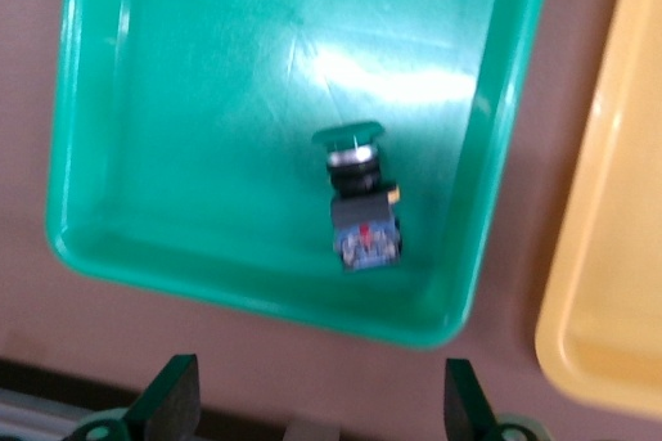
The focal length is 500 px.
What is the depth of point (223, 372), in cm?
32.3
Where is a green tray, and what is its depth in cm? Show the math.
Location: (242, 19)
Edges: (58, 82), (513, 117)
Size in the image = sqrt((513 - 58)**2 + (117 - 82)**2) = 456 px
Actual size ~ 25.1 cm
Depth = focal length * actual size / size in the image = 500 * 25.1 / 456 = 27.5 cm
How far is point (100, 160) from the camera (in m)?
0.303
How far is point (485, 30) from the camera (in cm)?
27.3
